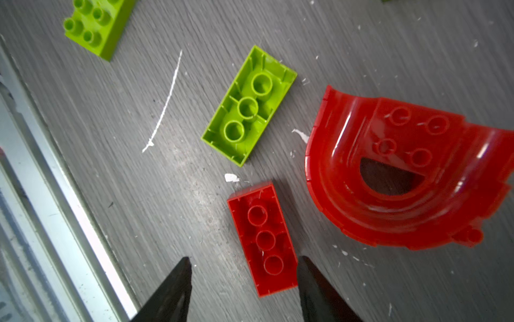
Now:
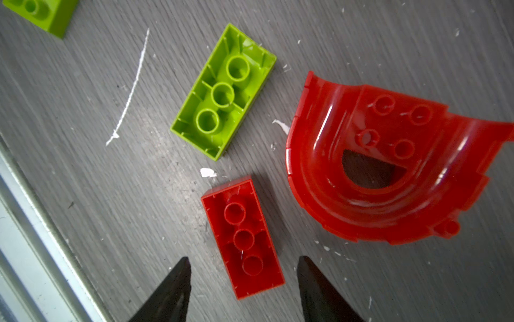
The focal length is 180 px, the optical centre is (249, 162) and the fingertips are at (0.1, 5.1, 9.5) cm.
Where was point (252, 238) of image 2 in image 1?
[273, 240]
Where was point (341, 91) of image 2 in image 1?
[358, 103]
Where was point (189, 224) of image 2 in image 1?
[213, 225]
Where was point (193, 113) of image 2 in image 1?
[220, 124]
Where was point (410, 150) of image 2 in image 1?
[427, 158]
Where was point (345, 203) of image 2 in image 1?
[363, 208]
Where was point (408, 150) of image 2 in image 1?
[425, 159]
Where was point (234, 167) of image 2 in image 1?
[255, 172]
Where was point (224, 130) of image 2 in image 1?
[247, 139]
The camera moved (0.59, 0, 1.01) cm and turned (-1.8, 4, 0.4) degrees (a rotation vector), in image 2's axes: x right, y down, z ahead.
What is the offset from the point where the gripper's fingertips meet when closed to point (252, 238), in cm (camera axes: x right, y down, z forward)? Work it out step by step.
Same point in image 1: (273, 240)
Lens distortion: small
Without the rotation = (273, 240) rotated by (1.8, -4, -0.4) degrees = (261, 233)
Parallax in x = 261 − 252 = 9 px, too small to triangulate
Depth by eye ≈ 10.6 cm
Right of the camera ≈ 0.2 cm
Down from the camera ≈ 4.2 cm
From the fingertips = (right, down, depth) − fingertips = (0.2, 4.2, 10.6) − (0.1, 5.1, 9.5) = (0.1, -0.9, 1.1) cm
Is that point where the fingertips would close? maybe
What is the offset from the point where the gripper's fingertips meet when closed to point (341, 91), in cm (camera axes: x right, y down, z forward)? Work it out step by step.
Same point in image 1: (358, 103)
Lens distortion: small
Without the rotation = (358, 103) rotated by (1.8, -4, -0.4) degrees = (342, 98)
Parallax in y = 98 − 91 = 7 px, too small to triangulate
Depth by eye ≈ 9.7 cm
Right of the camera ≈ 5.0 cm
Down from the camera ≈ -3.5 cm
From the fingertips = (right, down, depth) − fingertips = (5.0, -3.5, 9.7) − (0.1, 5.1, 9.5) = (4.9, -8.6, 0.2) cm
Is that point where the fingertips would close? no
